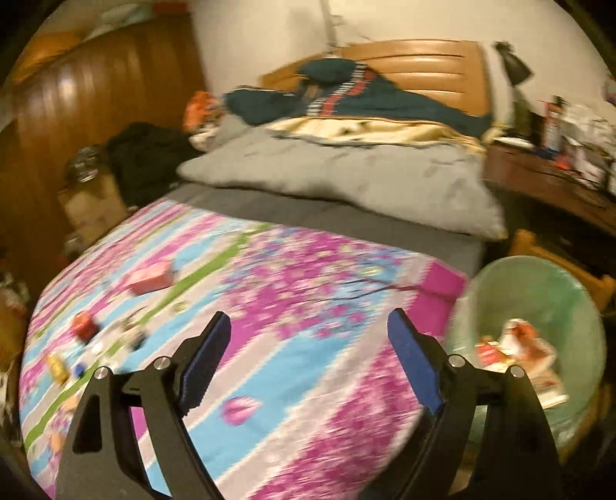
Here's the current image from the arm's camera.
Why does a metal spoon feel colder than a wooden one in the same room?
Metal conducts heat away from your hand faster than wood does.

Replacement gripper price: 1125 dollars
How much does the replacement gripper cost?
The replacement gripper costs 1125 dollars.

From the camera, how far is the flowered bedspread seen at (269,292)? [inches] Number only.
15.0

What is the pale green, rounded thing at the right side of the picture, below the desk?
A bin with a green liner

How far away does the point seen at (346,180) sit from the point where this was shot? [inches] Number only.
21.0

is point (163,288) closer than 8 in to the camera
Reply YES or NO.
NO

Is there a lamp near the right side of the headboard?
Yes, a dark lamp stands just to the right of the headboard.

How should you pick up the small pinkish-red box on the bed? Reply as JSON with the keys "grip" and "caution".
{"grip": "close the fingers gently on two opposite sides", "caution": "avoid crushing it or pinching the bedspread"}

